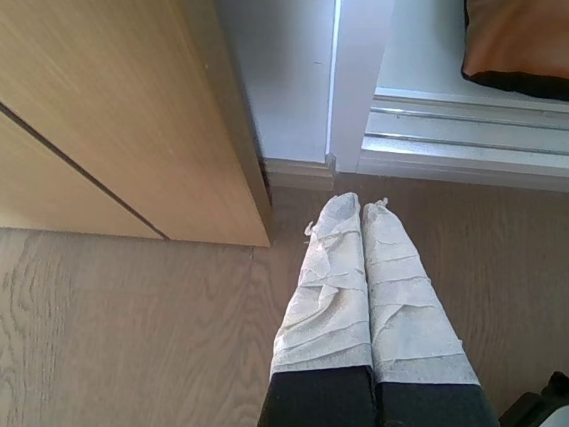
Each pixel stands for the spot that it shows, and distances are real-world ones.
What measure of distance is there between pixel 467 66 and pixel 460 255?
28.2 centimetres

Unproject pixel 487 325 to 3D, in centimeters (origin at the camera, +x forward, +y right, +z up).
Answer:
(68.0, 30.7, -17.0)

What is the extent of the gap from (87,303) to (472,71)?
2.118ft

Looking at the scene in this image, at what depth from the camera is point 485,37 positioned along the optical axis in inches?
23.89

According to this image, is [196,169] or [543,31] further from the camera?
[543,31]

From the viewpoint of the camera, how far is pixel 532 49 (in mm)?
612

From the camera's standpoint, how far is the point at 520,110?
0.704 metres

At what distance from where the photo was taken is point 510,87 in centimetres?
65.0

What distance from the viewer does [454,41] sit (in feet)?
2.399

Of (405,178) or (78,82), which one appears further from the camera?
(405,178)

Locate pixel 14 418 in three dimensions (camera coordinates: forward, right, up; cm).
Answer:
(67.4, -38.4, -29.4)

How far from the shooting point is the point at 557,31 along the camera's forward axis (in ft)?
1.970

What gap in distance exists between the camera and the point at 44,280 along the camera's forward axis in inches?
28.72

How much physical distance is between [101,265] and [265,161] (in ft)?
0.989

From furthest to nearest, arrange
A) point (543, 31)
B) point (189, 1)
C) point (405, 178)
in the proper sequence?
point (405, 178)
point (543, 31)
point (189, 1)

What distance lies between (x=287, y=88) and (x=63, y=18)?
0.958ft

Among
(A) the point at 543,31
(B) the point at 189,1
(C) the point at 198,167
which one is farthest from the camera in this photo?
(A) the point at 543,31

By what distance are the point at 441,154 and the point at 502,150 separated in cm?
9.3

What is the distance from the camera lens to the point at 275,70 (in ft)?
1.580

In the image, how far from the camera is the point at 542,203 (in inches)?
28.85

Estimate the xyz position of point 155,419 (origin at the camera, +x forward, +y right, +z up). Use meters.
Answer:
(0.665, -0.183, -0.295)

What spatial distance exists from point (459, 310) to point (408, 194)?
0.198m
